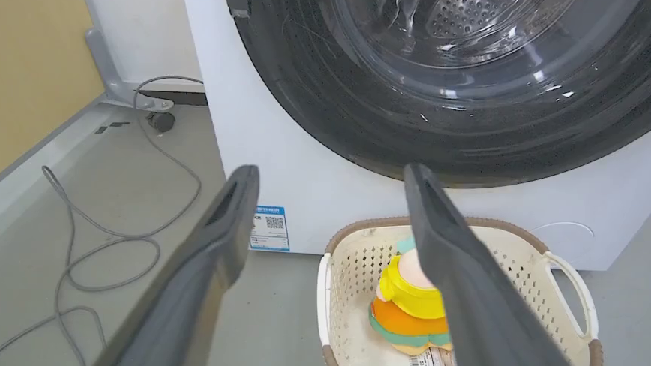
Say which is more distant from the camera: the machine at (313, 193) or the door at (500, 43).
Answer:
The machine
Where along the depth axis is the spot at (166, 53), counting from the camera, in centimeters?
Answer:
101.6 centimeters
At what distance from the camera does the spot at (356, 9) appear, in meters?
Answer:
0.392 meters
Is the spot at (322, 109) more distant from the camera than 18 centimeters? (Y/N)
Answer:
Y
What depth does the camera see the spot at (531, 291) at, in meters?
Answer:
0.496 meters
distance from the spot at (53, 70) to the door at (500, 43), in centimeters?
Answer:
96.3 centimeters
